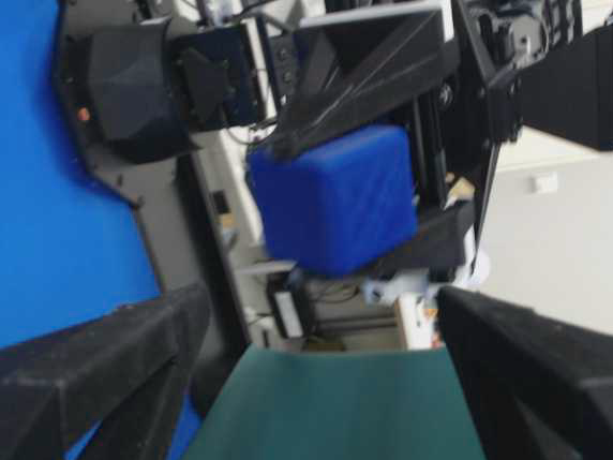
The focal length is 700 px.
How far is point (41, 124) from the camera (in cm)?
57.1
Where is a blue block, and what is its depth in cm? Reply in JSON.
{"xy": [337, 208], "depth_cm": 21.4}
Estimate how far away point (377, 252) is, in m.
0.233
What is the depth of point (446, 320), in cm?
15.3
